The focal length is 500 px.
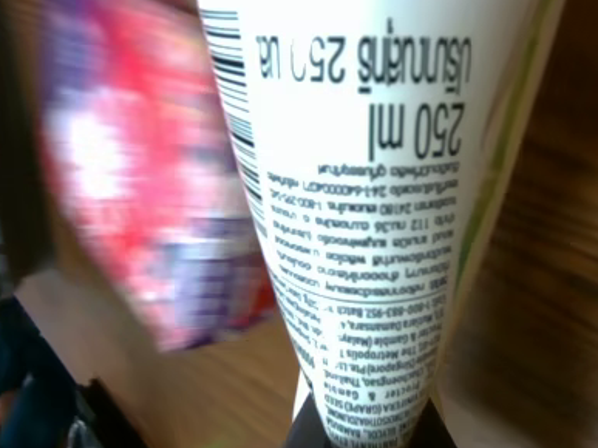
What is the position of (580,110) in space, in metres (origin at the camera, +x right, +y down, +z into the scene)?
(0.072, -0.029, 0.119)

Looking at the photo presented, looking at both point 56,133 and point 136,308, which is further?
point 136,308

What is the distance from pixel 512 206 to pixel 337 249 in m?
0.10

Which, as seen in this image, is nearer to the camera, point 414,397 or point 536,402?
point 414,397

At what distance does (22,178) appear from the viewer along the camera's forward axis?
490mm

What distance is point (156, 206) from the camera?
0.18 m

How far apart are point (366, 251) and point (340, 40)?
2.3 cm

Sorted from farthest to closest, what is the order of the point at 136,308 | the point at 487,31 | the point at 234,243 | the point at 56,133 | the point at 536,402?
the point at 136,308, the point at 56,133, the point at 234,243, the point at 536,402, the point at 487,31

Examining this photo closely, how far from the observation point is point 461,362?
168 mm

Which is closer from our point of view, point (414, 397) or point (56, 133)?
point (414, 397)

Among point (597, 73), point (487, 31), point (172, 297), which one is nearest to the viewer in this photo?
point (487, 31)

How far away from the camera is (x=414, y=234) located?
5.8 centimetres

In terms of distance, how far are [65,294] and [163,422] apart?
0.661 ft

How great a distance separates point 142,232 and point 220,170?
55mm

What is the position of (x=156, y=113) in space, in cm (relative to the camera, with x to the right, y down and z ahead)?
(-4.5, -3.6, 17.0)

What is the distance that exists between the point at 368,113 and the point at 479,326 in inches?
5.01

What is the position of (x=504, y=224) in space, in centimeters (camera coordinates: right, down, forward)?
(6.2, 0.0, 14.3)

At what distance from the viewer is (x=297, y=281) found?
2.56 inches

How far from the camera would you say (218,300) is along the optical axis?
197mm

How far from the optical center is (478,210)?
0.06 meters

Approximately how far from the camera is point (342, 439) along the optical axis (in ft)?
0.22

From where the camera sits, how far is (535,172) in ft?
0.43

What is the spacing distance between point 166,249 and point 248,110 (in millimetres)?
136
